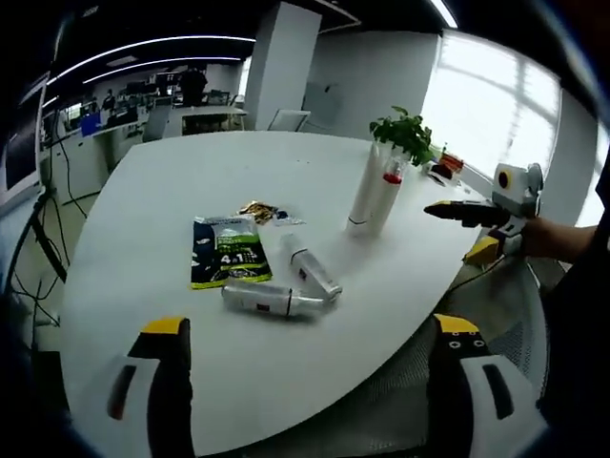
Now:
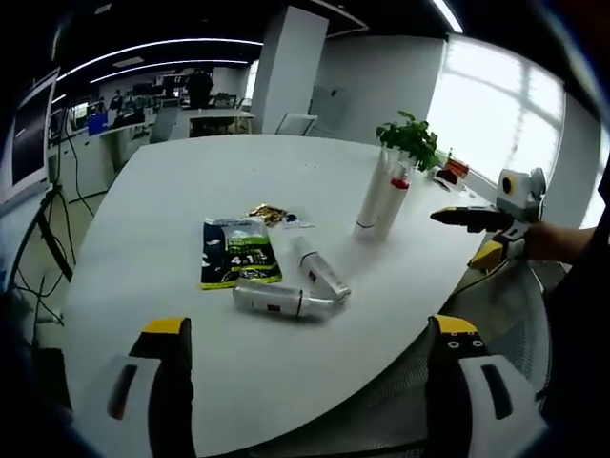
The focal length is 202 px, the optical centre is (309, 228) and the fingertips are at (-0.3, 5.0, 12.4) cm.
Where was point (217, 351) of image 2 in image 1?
[209, 351]
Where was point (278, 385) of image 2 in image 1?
[270, 385]
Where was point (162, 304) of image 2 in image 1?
[156, 305]
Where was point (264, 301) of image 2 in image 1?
[253, 300]
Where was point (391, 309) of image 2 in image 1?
[385, 307]
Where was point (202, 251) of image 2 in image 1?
[192, 250]
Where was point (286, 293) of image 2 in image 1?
[275, 293]
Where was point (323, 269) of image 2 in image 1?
[314, 267]
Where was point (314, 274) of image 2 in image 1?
[304, 272]
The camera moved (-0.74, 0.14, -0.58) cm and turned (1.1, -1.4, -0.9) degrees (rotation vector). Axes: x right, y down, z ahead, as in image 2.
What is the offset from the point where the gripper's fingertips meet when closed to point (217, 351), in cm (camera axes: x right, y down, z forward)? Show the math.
Match in image 1: (209, 351)
Lens distortion: too large to triangulate
Depth ≈ 17.9 cm
Right of the camera ≈ -10.4 cm
Down from the camera ≈ 13.8 cm
From the fingertips = (right, down, depth) - fingertips = (-10.4, 13.8, 17.9) - (-0.3, 5.0, 12.4) = (-10.1, 8.8, 5.5) cm
Is that point where the fingertips would close? no
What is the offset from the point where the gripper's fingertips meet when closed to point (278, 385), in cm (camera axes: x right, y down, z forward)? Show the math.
Match in image 1: (270, 385)
Lens distortion: too large to triangulate
Depth ≈ 16.4 cm
Right of the camera ≈ -3.3 cm
Down from the camera ≈ 16.5 cm
From the fingertips = (right, down, depth) - fingertips = (-3.3, 16.5, 16.4) - (-0.3, 5.0, 12.4) = (-3.0, 11.5, 4.0) cm
Is that point where the fingertips would close? no
